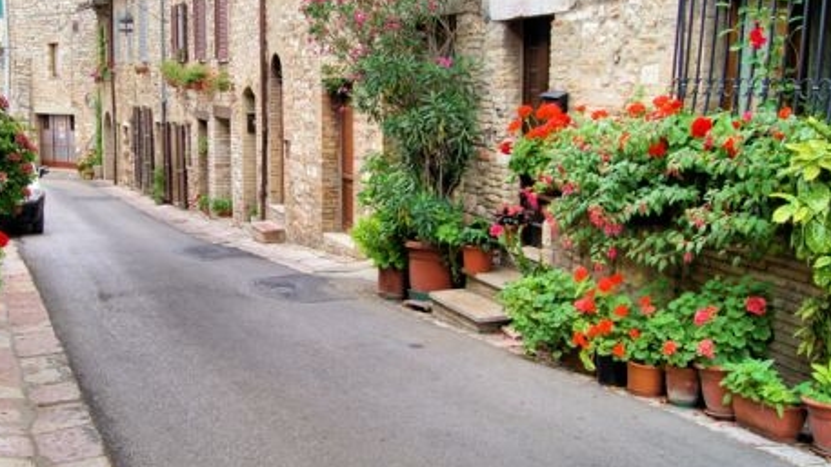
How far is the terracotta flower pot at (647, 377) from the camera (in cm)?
667.2
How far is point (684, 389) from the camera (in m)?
6.453
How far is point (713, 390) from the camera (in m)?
6.207
